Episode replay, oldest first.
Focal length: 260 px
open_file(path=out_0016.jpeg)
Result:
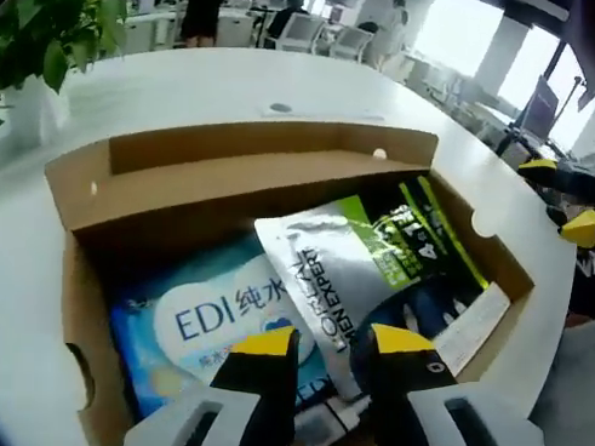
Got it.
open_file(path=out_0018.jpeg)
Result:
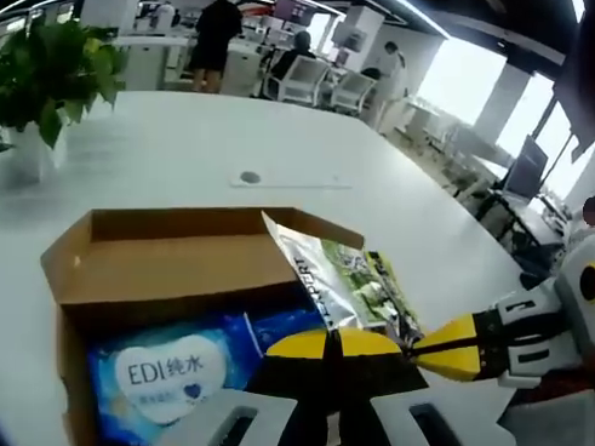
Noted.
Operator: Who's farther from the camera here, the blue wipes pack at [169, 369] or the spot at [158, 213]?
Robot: spot at [158, 213]
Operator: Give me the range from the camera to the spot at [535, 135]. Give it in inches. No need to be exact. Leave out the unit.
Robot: 25
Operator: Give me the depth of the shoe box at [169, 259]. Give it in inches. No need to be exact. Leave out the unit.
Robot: 10
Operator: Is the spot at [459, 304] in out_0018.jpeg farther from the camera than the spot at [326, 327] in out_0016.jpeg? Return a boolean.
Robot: true
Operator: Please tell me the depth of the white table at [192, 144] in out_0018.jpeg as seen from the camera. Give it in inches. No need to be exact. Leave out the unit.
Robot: 21
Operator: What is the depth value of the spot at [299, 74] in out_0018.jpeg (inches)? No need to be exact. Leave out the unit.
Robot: 92
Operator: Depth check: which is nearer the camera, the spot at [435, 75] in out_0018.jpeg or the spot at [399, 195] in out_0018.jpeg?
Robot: spot at [399, 195] in out_0018.jpeg
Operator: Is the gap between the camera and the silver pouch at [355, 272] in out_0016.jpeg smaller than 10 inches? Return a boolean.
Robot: true
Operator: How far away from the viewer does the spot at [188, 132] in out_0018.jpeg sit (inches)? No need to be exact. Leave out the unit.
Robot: 23
